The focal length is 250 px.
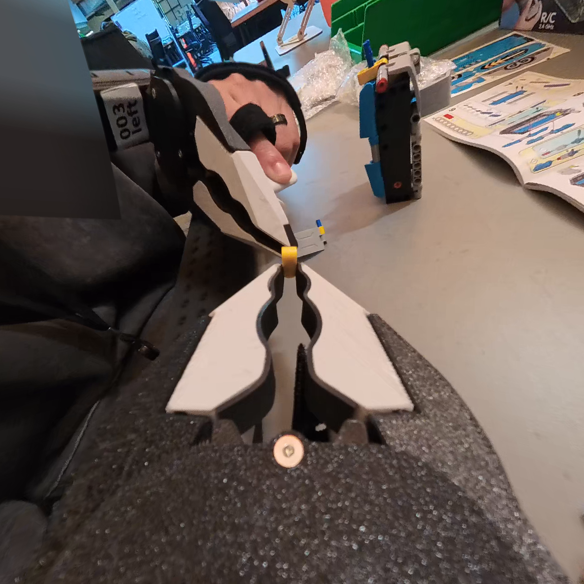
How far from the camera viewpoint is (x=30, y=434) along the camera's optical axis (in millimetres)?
233

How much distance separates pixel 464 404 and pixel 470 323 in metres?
0.131

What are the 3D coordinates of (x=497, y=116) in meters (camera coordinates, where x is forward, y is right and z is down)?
(0.275, 0.226, -0.193)

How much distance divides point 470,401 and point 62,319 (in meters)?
0.347

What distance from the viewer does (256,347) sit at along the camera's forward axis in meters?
0.081

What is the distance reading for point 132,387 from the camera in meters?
0.069

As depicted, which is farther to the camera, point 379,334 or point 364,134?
point 364,134

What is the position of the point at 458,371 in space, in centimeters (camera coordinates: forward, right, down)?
(15.7, 10.4, 5.0)

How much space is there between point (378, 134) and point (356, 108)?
0.283 metres

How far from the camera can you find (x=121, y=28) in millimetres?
4016

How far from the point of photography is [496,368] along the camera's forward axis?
15.1cm

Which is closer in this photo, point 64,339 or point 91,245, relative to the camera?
point 64,339

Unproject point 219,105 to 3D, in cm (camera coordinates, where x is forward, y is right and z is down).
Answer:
(14.9, -4.3, -11.1)

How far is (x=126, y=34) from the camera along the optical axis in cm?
336.7

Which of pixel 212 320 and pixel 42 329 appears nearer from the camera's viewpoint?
pixel 212 320

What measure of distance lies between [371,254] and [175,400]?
0.211m

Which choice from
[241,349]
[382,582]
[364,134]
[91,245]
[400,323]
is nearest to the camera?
[382,582]

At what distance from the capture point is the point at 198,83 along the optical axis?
15.1 centimetres

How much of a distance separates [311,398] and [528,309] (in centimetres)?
17.2

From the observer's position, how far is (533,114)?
0.811 feet

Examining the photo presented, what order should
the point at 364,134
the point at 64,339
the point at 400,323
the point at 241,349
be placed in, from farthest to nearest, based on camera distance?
the point at 64,339 → the point at 364,134 → the point at 400,323 → the point at 241,349

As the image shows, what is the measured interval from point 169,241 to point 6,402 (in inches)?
9.10

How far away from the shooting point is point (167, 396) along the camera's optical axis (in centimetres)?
6.6
